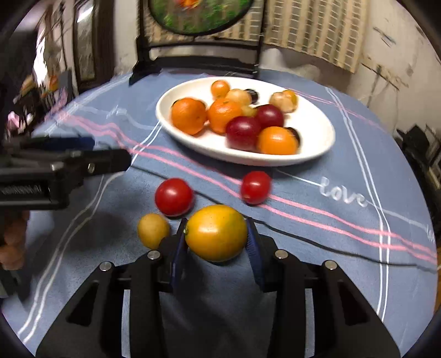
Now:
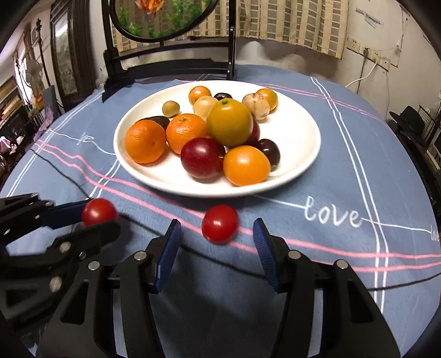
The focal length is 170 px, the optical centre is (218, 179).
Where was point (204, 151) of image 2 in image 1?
[248, 126]
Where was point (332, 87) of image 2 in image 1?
[344, 98]
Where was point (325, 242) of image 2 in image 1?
[338, 214]
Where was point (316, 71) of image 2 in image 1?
[330, 83]
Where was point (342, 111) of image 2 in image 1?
[352, 119]
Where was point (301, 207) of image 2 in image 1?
[318, 185]
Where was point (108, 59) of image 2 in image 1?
[139, 46]
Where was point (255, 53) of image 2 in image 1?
[273, 59]
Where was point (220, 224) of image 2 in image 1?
[258, 185]
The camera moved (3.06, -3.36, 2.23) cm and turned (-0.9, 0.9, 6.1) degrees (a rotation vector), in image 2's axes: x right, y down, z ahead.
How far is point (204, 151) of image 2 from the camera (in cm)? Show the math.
Match in image 1: (248, 126)
Lens distortion: small
Without the rotation = (248, 126) rotated by (0.9, -0.9, -6.1) degrees = (239, 120)
Parallax in x = 239 − 204 = 35 px
Pixels from centre = 239 − 218 = 21 px
Depth = (focal length × move right − pixels from centre × move ahead) ÷ parallax = (170 × 3.06 − 21 × 2.23) ÷ 35 = (520.2 − 46.83) ÷ 35 = 473.37 ÷ 35 = 13.5 cm
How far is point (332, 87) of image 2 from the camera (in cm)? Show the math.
Match in image 1: (344, 98)
Lens distortion: too large to triangulate
Estimated depth ≈ 34.1 cm
